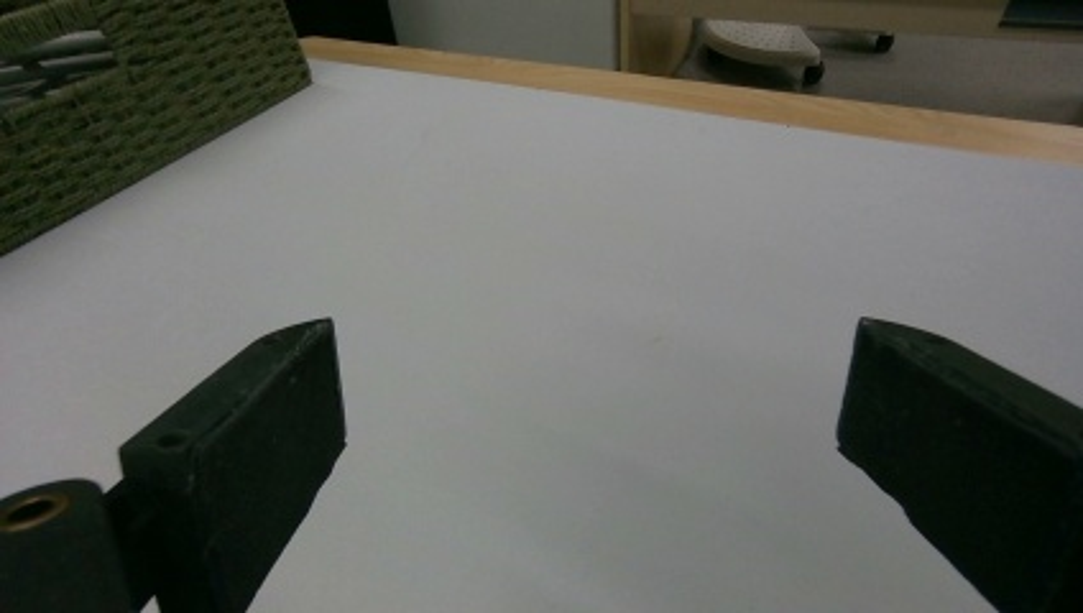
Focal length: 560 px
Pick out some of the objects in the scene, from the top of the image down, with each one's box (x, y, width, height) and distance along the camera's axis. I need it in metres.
green woven basket: [0, 0, 312, 255], 0.425 m
office chair: [700, 20, 194, 67], 1.671 m

